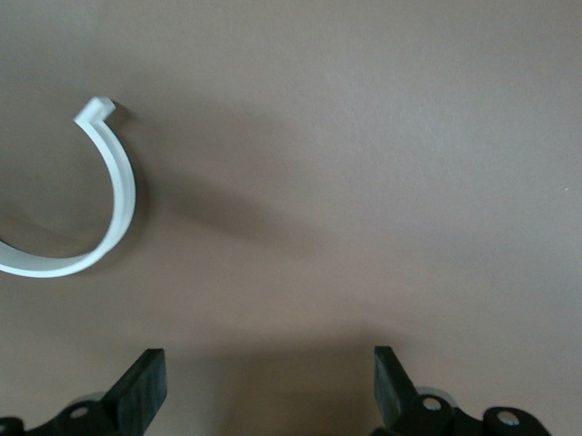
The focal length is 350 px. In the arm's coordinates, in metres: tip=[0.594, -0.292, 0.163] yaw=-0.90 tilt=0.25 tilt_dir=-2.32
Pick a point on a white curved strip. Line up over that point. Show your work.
White curved strip: pixel (16, 262)
Where the gripper would land: (274, 229)
Error right in the picture ≈ -0.228 m
Error up in the picture ≈ -0.017 m
Picture right, in the arm's axes = (cos(yaw), sin(yaw)) = (cos(-0.90), sin(-0.90)) = (0.622, -0.783)
Picture up, in the arm's axes = (-sin(yaw), cos(yaw)) = (0.783, 0.622)
Move = error right × picture right + error up × picture up = -0.228 × (0.622, -0.783) + (-0.017) × (0.783, 0.622) = (-0.155, 0.168) m
Target = tip + move = (0.594, -0.292) + (-0.155, 0.168) = (0.439, -0.124) m
Length of the move = √((-0.155)² + 0.168²) = 0.229 m
Lined up before moving (within 0.02 m)? 0.229 ≥ 0.02, so no
